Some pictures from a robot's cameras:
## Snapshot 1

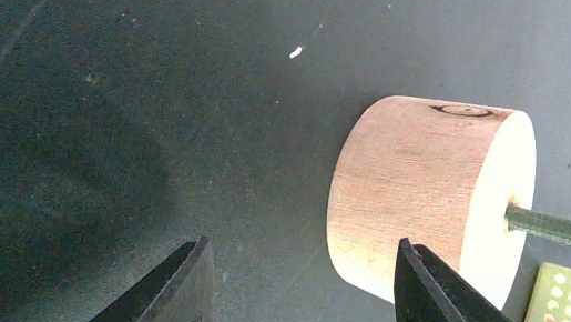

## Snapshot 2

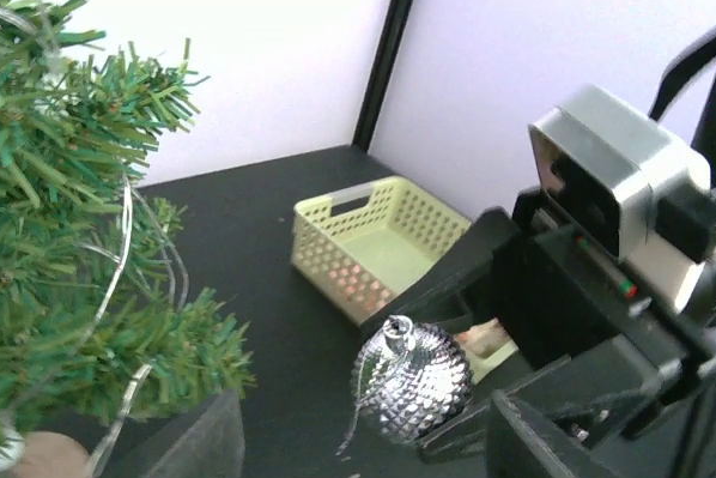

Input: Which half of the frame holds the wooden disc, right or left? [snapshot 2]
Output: left
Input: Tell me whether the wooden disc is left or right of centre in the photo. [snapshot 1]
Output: right
